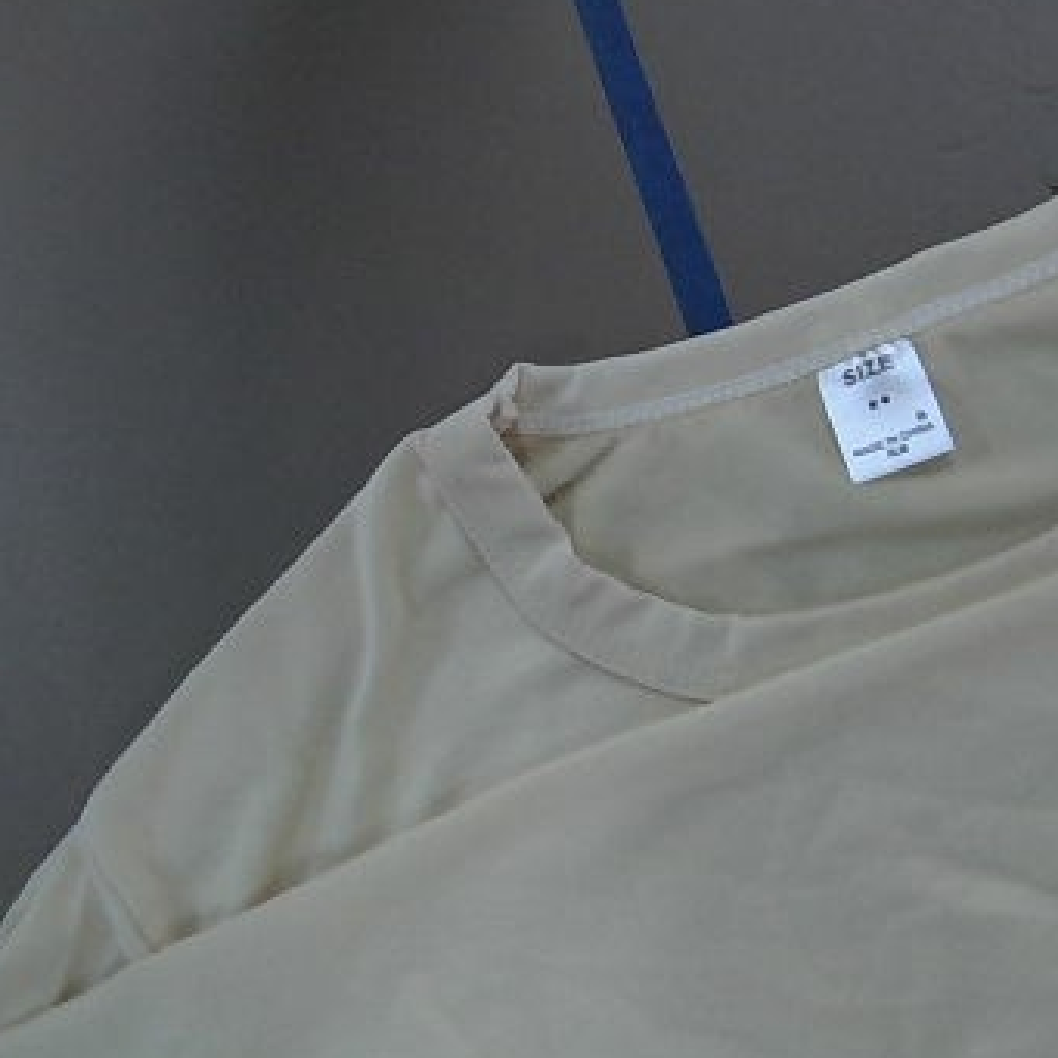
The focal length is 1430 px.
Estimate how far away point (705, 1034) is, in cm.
27.5
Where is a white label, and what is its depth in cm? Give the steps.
Pixel: (882, 411)
Endpoints: (862, 350), (904, 467)
Apparent span = √((904 - 862)² + (467 - 350)²) = 124 px
Physical span ≈ 2.6 cm
Distance from the camera = focal length × physical span / apparent span = 1430 × 2.6 / 124 = 30.0 cm
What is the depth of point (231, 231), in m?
0.370
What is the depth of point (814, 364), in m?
0.297
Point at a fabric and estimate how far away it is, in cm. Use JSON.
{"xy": [671, 798], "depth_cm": 28.8}
